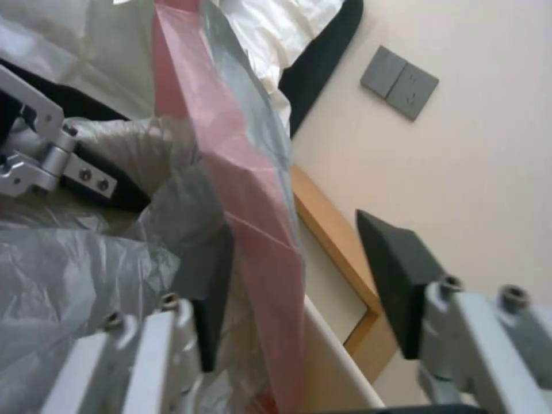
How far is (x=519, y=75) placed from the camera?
0.562m

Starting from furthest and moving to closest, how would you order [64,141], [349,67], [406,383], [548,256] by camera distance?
[349,67] > [406,383] > [548,256] > [64,141]

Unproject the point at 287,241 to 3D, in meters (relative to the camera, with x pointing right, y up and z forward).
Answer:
(0.005, -0.009, 0.109)

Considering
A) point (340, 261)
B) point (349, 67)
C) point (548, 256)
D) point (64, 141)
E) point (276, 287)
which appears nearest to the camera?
point (276, 287)

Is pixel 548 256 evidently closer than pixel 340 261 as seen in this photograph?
No

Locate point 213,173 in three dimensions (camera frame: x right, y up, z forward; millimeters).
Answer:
(-24, 10, 110)

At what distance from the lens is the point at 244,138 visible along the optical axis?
116 mm

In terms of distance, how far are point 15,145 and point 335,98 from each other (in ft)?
2.467

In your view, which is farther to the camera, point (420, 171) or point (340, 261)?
point (420, 171)

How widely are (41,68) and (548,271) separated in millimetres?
830

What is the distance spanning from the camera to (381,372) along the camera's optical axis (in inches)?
23.91

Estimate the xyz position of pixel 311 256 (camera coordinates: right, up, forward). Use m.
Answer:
(0.049, -0.048, 0.382)

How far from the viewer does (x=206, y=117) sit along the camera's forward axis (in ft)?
0.375

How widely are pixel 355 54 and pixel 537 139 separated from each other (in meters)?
0.440

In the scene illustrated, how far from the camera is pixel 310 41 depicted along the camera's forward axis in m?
0.736

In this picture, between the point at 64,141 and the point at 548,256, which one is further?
the point at 548,256

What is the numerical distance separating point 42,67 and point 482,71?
79.7 cm

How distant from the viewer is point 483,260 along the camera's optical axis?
1.775ft

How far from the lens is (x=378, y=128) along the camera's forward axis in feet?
2.328

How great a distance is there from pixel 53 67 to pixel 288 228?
0.433 m

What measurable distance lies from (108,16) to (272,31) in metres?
0.384

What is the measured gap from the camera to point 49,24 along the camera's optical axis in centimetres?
35.3

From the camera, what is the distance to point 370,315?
1.080 ft
